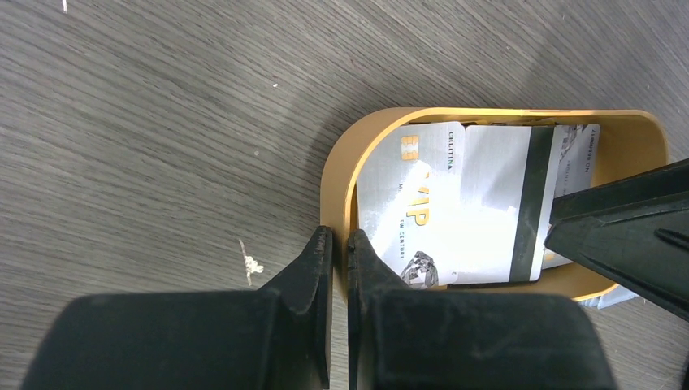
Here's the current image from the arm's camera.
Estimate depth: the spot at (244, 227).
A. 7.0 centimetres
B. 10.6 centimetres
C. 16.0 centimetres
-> C
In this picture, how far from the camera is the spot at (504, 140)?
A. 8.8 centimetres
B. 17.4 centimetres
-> B
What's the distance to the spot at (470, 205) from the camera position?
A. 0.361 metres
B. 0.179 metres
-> B
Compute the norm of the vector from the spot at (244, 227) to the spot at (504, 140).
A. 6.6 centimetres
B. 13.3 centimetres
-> B
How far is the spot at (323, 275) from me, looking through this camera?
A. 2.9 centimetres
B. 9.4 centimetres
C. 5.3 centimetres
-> B
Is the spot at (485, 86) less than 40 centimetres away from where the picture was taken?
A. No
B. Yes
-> B
